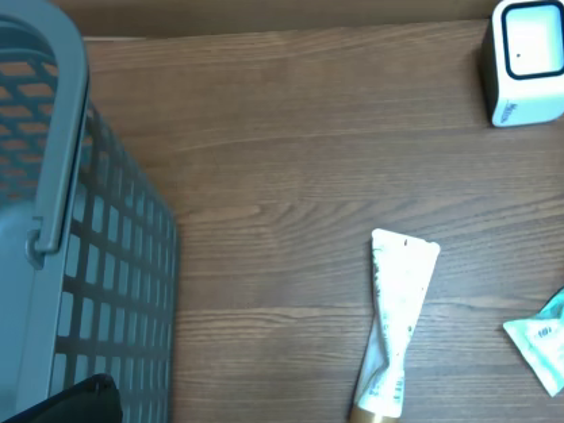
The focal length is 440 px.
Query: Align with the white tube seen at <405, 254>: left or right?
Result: Pretty sure it's right.
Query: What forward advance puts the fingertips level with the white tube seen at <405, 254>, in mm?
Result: Something like 348 millimeters.
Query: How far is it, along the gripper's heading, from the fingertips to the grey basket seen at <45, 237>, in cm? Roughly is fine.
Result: Around 13 centimeters forward.
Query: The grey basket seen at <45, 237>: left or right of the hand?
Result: Left for the grey basket seen at <45, 237>.
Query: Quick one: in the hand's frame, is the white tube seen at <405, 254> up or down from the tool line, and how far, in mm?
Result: It's 145 millimeters down.
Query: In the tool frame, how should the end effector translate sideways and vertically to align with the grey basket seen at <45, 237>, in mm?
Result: Move 155 millimeters left and 24 millimeters down.
